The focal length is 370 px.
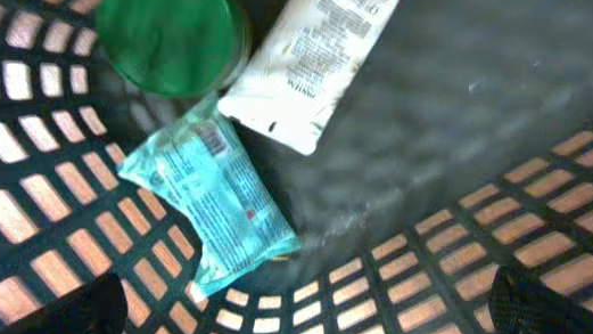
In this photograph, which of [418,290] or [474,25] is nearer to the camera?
[418,290]

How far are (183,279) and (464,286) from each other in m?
0.177

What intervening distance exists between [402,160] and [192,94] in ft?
0.524

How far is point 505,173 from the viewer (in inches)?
10.09

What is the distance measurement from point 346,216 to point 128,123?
0.175 m

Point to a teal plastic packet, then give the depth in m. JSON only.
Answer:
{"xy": [213, 198], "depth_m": 0.241}

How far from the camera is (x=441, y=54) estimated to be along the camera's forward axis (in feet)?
0.833

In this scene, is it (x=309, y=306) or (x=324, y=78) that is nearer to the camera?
(x=324, y=78)

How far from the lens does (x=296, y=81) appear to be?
0.771 ft

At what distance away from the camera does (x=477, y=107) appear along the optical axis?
0.261m

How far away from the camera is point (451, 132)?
26.6 centimetres

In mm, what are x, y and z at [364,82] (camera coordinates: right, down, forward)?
(49, -60, 261)

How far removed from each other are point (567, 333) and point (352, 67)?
7.69 inches

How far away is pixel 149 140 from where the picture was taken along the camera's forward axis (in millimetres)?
253

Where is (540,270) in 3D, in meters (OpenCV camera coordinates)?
(0.121, 0.052, 0.178)

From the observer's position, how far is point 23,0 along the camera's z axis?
0.181m

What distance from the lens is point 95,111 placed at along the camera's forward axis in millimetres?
255

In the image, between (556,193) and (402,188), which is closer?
(556,193)
